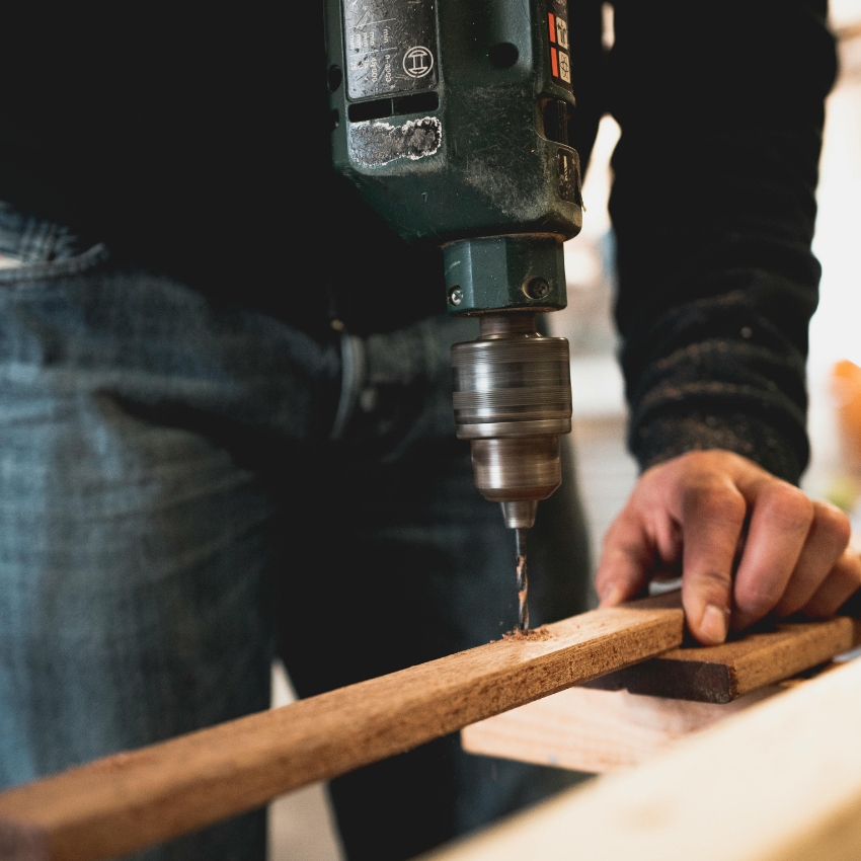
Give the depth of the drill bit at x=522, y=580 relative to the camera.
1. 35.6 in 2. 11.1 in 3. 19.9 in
3
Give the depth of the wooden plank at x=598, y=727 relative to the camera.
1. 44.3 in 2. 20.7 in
2
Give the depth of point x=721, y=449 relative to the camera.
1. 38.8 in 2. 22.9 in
2
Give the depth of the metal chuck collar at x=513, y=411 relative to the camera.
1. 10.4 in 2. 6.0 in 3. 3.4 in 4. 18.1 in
4
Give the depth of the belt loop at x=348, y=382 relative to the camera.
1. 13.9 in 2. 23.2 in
2
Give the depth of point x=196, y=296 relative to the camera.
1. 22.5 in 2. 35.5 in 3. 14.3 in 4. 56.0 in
1
